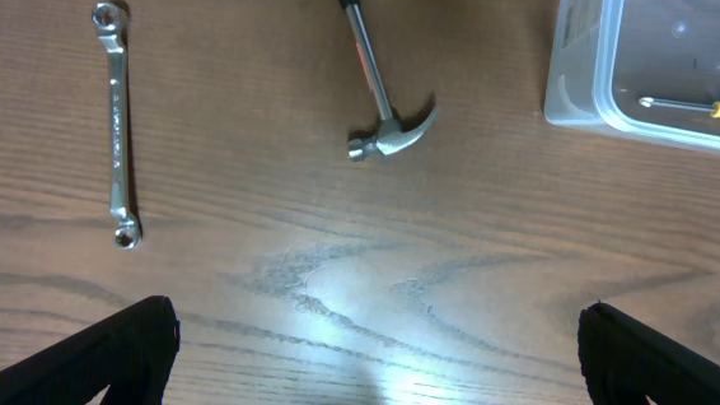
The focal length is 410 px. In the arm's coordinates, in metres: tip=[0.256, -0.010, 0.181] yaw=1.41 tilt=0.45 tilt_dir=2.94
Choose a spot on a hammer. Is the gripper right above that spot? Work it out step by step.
Hammer: pixel (392, 139)
Spot straight below the gripper: (372, 222)
Error right in the picture ≈ 0.013 m
Error up in the picture ≈ 0.057 m
Picture right, in the arm's axes = (cos(yaw), sin(yaw)) = (cos(1.41), sin(1.41)) = (0.160, 0.987)
Picture up, in the arm's axes = (-sin(yaw), cos(yaw)) = (-0.987, 0.160)
Move = error right * picture right + error up * picture up = 0.013 * (0.160, 0.987) + 0.057 * (-0.987, 0.160) = (-0.054, 0.022) m
Goal = tip + move = (0.256, -0.010) + (-0.054, 0.022) = (0.202, 0.012) m
Length of the move = sqrt((-0.054)^2 + 0.022^2) = 0.058 m
Lined up (within 0.02 m)? 0.058 >= 0.02, so no
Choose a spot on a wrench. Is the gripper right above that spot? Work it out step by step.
Wrench: pixel (110, 17)
Spot straight below the gripper: (372, 222)
Error right in the picture ≈ -0.181 m
Error up in the picture ≈ 0.140 m
Picture right, in the arm's axes = (cos(yaw), sin(yaw)) = (cos(1.41), sin(1.41)) = (0.160, 0.987)
Picture up, in the arm's axes = (-sin(yaw), cos(yaw)) = (-0.987, 0.160)
Move = error right * picture right + error up * picture up = -0.181 * (0.160, 0.987) + 0.140 * (-0.987, 0.160) = (-0.167, -0.156) m
Goal = tip + move = (0.256, -0.010) + (-0.167, -0.156) = (0.089, -0.166) m
Length of the move = sqrt((-0.167)^2 + (-0.156)^2) = 0.229 m
Lined up (within 0.02 m)? 0.229 >= 0.02, so no
